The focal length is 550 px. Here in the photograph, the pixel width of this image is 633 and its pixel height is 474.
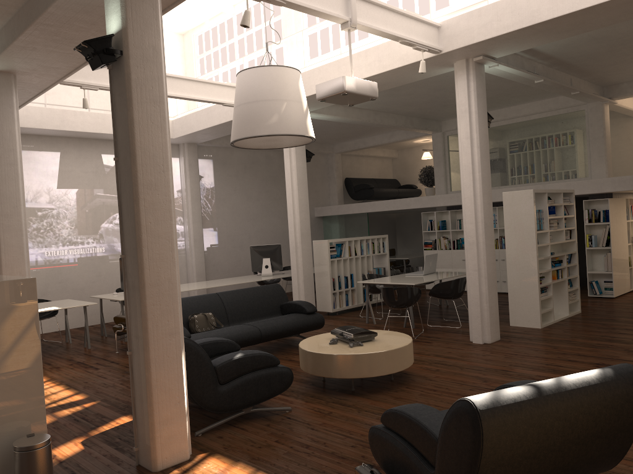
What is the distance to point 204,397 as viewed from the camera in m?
6.01

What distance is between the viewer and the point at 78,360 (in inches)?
409

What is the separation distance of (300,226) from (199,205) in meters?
4.84

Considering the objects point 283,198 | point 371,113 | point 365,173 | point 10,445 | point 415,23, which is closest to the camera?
point 10,445

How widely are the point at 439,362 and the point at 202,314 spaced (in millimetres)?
4071

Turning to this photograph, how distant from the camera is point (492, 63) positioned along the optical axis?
31.8ft

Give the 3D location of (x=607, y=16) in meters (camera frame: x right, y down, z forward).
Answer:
(4.19, -3.18, 7.88)

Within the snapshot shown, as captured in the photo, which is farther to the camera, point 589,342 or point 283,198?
point 283,198

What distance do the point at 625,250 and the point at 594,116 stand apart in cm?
357

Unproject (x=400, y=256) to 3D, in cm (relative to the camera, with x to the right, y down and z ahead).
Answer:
(315, 73, 2062)

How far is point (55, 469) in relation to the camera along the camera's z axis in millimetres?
5397

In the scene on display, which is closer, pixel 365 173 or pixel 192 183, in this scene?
pixel 192 183

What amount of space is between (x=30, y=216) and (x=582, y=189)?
44.9ft

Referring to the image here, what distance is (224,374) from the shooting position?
6.16m

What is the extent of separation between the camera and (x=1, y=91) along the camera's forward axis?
8.67m

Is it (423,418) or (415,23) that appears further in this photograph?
(415,23)

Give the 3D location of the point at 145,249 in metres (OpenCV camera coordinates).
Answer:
(-1.61, 0.12, 5.18)

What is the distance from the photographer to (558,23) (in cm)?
806

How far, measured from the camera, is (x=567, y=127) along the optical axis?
14749 millimetres

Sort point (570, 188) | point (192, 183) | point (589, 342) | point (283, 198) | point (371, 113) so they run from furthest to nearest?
point (283, 198) > point (192, 183) > point (371, 113) > point (570, 188) > point (589, 342)

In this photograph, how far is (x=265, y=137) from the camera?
833cm

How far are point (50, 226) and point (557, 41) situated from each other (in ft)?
40.4

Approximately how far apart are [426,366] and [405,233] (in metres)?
15.4
